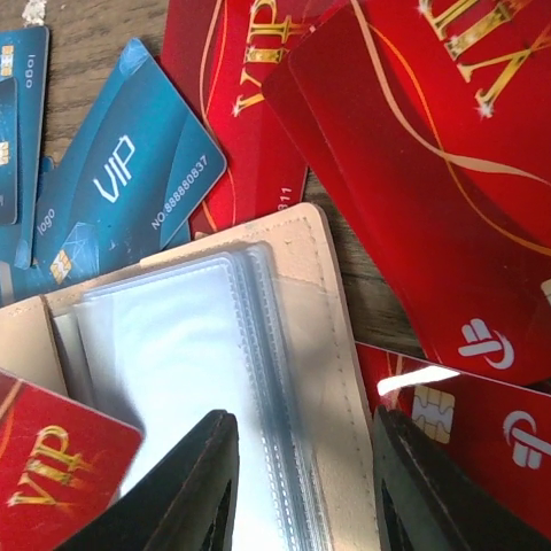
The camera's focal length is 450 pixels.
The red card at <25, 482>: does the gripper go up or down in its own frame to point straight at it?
It's down.
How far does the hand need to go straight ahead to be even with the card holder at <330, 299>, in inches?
Roughly 0.6 inches.
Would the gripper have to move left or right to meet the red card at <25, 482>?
The answer is left.
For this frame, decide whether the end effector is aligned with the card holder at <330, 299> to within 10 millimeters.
No.
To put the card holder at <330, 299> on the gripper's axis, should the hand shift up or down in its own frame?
Go up.
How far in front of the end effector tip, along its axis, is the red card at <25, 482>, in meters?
0.006 meters along the approach axis.
